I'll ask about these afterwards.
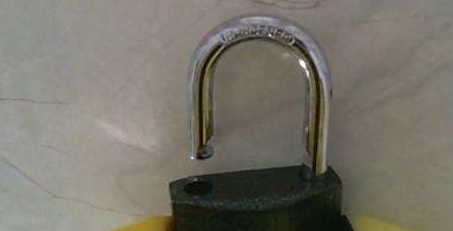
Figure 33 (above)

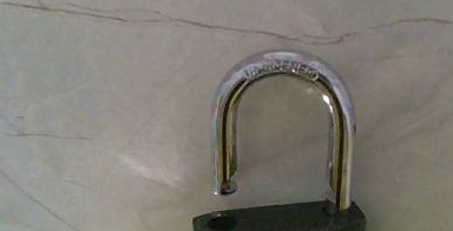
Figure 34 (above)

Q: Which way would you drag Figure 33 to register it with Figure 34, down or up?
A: down
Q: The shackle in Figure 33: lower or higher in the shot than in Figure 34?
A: higher
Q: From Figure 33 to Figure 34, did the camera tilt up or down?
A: up
